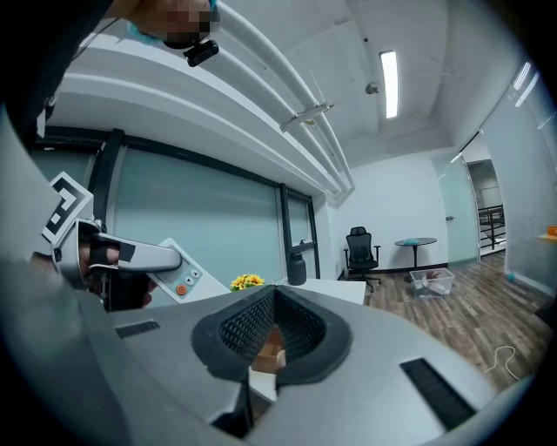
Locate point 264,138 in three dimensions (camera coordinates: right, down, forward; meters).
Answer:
(-0.123, -0.781, 1.107)

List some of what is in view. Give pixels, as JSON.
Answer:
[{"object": "container", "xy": [271, 346]}]

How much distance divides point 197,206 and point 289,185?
1256 millimetres

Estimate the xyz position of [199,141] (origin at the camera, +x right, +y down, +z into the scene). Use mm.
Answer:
(-546, -565, 766)

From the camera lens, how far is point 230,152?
3.171ft

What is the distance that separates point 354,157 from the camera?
2787 mm

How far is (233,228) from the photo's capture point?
45.76 inches

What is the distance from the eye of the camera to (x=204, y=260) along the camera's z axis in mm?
906

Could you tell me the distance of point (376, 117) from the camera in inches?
75.58

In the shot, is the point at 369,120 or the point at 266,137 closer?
the point at 266,137

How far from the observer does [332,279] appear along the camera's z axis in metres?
2.142

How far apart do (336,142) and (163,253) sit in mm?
1617

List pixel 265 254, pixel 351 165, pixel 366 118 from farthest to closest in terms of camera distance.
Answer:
pixel 351 165
pixel 366 118
pixel 265 254

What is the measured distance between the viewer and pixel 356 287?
2.158 ft

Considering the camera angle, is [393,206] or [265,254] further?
[393,206]

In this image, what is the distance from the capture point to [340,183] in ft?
8.050

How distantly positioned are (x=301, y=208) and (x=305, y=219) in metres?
0.226

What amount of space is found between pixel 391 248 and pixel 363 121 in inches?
108.94
